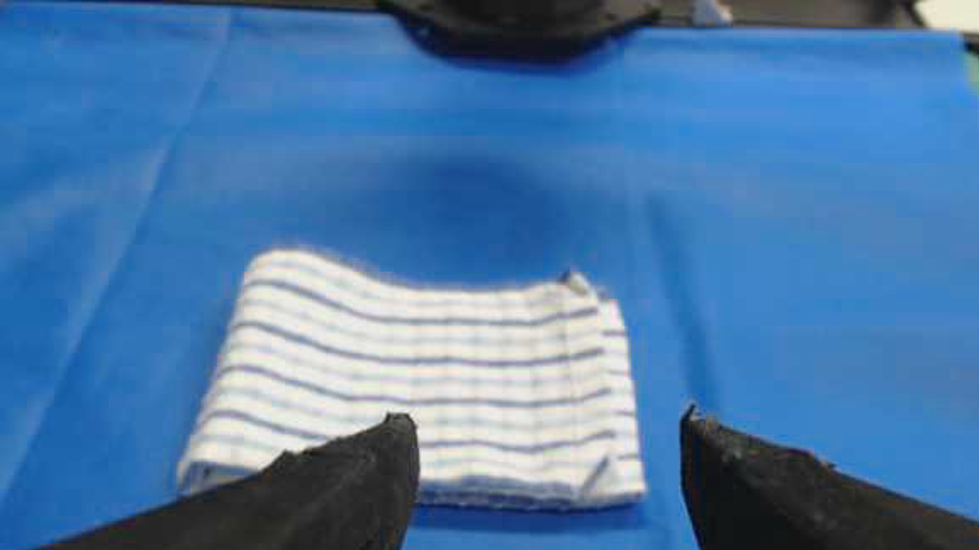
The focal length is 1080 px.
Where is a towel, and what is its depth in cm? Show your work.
Pixel: (423, 377)
Edges: (214, 369), (634, 388)
Size in the image = sqrt((634 - 214)^2 + (388 - 369)^2) = 420 px
Physical size ≈ 18.2 cm
Distance from the camera = focal length * physical size / size in the image = 1080 * 18.2 / 420 = 46.8 cm
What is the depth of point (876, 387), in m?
0.502
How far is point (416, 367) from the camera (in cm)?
48.5
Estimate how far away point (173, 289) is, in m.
0.531
